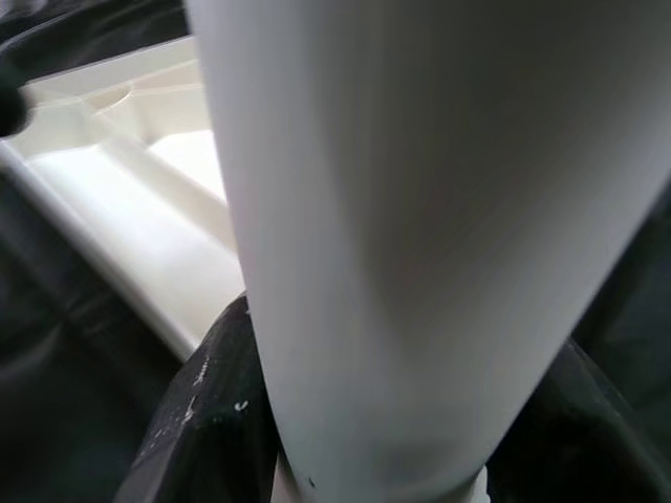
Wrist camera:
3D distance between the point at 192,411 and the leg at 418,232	3.8 centimeters
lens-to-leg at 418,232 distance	5.0 centimeters
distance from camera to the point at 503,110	4.3 centimeters
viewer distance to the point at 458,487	6.3 centimeters
